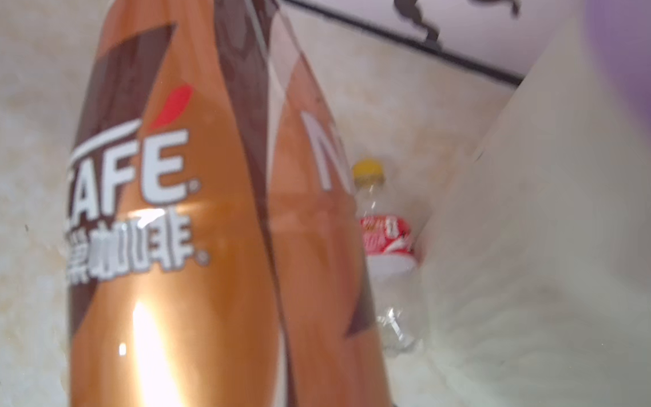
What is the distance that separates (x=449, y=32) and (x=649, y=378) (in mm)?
444

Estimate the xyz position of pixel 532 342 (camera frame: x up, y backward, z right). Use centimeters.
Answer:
(-6.2, -21.5, 9.6)

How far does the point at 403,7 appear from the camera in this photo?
512 mm

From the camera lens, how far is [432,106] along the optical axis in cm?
47.0

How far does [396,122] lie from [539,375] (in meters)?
0.286

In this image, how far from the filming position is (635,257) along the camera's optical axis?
0.144m

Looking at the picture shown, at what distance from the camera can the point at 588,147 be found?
15.3 cm

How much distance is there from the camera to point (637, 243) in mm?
142

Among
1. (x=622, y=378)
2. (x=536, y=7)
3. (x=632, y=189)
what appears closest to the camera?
(x=632, y=189)

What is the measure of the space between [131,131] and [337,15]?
0.542 metres

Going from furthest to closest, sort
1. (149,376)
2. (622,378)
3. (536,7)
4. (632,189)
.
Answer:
(536,7), (622,378), (632,189), (149,376)

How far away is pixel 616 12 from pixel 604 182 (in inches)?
2.00

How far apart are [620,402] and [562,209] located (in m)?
0.074

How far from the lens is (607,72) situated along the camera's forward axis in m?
0.144

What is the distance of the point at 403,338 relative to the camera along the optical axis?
317 mm

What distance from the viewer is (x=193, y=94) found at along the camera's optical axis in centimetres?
5.7

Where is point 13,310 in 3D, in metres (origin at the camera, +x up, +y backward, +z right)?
(-0.095, -0.315, -0.292)

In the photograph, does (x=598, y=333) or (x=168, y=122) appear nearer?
(x=168, y=122)

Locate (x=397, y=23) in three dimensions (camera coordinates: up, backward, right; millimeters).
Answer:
(226, -529, 89)

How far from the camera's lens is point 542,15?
47.7cm

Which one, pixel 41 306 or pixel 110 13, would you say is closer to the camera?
pixel 110 13

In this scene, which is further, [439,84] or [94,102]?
[439,84]
